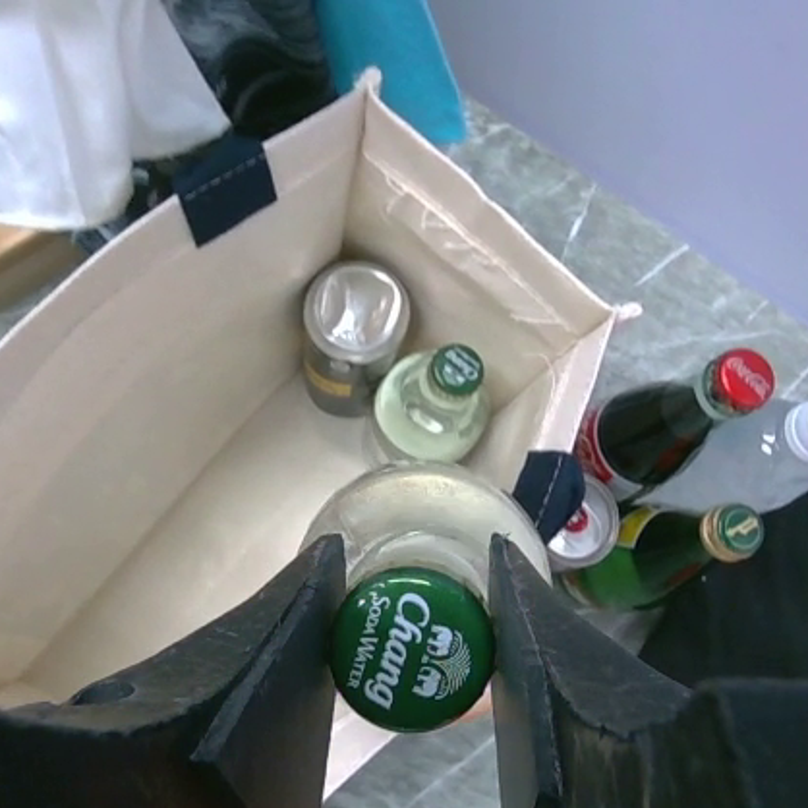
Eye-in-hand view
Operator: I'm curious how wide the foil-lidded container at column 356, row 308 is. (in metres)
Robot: 0.050 metres
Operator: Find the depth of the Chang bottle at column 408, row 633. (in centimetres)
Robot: 9.5 centimetres
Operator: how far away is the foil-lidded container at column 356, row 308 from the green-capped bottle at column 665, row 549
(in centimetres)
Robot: 21.2 centimetres
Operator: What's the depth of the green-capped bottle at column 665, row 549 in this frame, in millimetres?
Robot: 417 millimetres
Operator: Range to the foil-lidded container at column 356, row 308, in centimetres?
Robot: 39.6 centimetres
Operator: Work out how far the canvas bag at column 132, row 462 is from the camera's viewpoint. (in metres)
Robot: 0.408 metres
